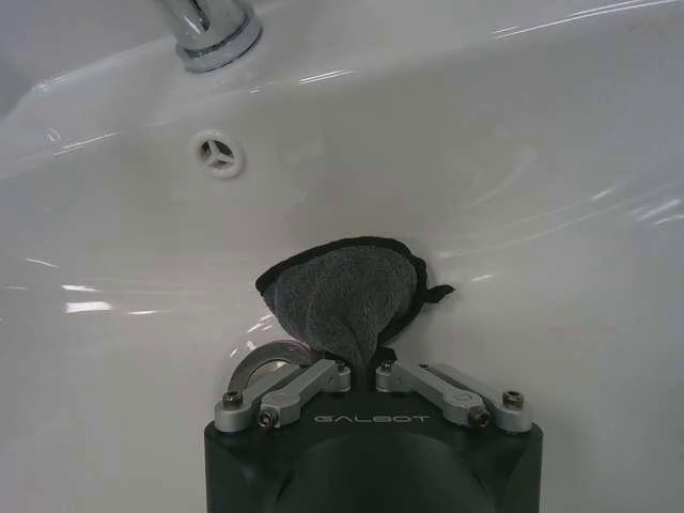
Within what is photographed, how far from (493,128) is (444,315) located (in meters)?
0.10

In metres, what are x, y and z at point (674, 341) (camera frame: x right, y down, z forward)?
(0.155, 0.039, 0.189)

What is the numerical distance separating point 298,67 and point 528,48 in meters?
0.10

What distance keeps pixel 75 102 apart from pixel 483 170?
24.6 cm

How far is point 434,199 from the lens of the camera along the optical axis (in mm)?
218

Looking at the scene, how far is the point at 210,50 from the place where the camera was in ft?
0.71

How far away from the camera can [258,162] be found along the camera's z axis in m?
0.21

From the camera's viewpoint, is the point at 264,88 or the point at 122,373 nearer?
the point at 264,88

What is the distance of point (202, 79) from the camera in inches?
8.57

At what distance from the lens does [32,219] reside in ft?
0.85

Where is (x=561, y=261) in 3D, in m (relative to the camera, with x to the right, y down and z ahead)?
(0.118, 0.002, 0.218)

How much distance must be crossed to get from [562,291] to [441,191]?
0.08 meters

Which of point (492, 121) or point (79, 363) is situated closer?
point (492, 121)

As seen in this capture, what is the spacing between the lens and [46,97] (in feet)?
0.90

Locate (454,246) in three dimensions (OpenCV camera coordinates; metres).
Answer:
(0.066, -0.006, 0.235)

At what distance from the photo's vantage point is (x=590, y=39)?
15.4 cm

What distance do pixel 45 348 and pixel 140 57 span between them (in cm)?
21.6

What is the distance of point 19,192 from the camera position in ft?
0.82

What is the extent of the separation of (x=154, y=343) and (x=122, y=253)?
6.4cm

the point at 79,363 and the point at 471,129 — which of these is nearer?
the point at 471,129

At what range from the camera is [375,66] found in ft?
0.58

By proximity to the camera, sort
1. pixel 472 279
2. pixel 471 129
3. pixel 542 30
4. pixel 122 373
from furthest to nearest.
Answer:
pixel 122 373 → pixel 472 279 → pixel 471 129 → pixel 542 30

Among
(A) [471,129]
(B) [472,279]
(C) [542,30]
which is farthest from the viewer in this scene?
(B) [472,279]
